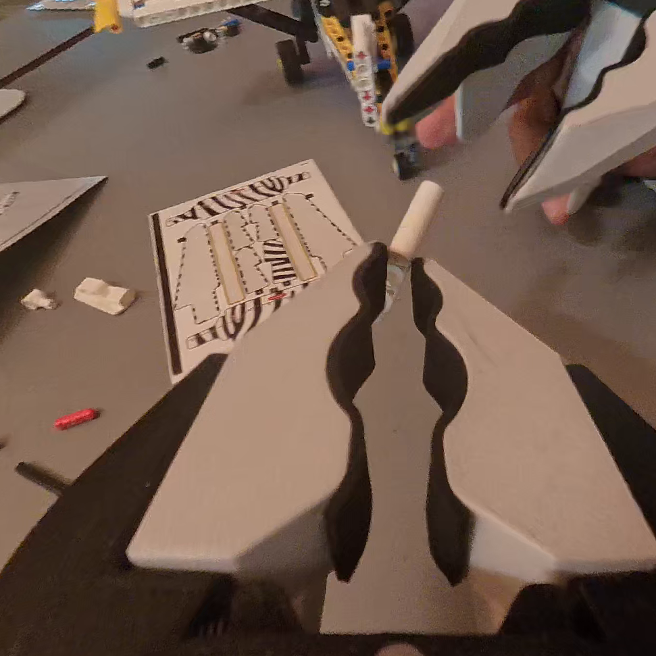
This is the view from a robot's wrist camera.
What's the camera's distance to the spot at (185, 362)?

About 9.9 in

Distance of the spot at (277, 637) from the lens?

About 2.2 in

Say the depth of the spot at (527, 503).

About 2.7 in

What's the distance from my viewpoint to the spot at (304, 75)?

About 17.3 in

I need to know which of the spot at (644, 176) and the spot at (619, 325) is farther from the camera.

The spot at (644, 176)

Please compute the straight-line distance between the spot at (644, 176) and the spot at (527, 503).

About 9.7 in

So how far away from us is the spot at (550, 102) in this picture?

About 9.0 in

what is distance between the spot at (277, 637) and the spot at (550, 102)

About 9.5 in

